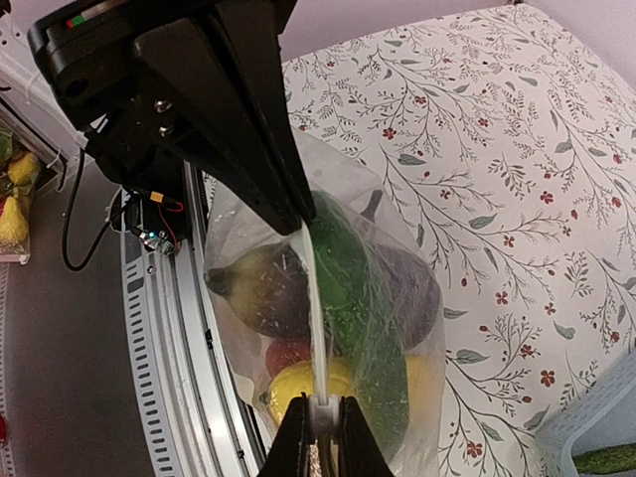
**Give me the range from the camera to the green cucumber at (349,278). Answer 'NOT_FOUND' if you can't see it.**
Looks like 126 mm.

